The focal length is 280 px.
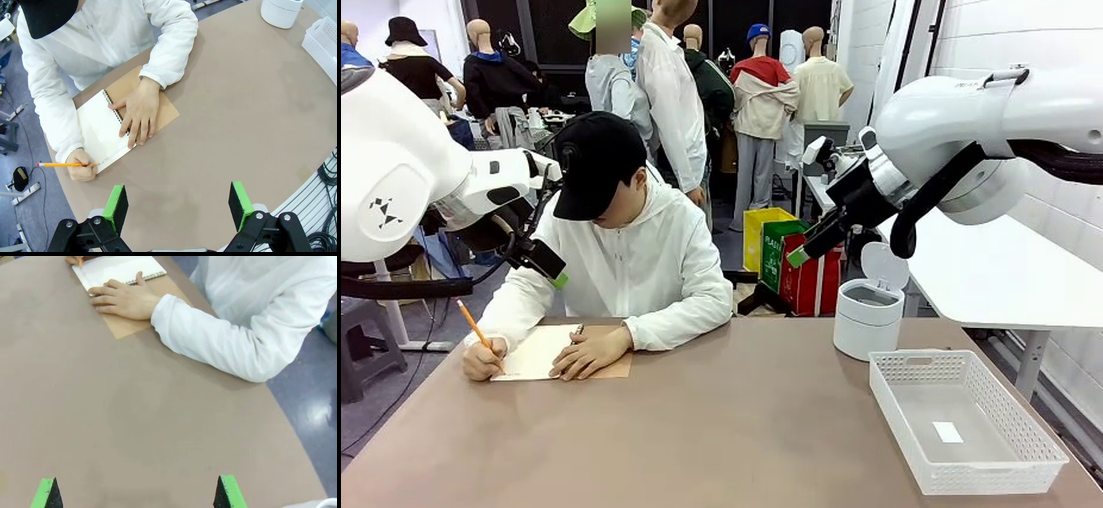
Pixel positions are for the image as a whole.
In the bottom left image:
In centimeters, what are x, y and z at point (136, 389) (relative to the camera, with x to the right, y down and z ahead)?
(-6.1, 1.5, 52.9)

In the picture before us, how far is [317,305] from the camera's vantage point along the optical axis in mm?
482

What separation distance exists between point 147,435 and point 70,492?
169 millimetres

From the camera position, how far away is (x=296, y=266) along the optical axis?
483 millimetres

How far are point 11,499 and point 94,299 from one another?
1.481ft

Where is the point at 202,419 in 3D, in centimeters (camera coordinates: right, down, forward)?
(6.4, 7.1, 52.0)

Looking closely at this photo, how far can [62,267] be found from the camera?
66.6 cm

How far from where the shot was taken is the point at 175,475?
0.464 meters

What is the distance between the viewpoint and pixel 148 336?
591mm

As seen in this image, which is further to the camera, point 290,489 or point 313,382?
point 313,382

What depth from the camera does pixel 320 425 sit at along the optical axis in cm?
157.4

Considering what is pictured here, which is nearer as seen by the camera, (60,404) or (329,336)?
(60,404)

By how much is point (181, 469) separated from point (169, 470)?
0.068ft

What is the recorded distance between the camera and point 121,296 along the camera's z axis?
590 millimetres

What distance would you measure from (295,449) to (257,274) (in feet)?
1.252

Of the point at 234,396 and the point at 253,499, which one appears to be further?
the point at 234,396

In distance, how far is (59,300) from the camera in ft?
2.002
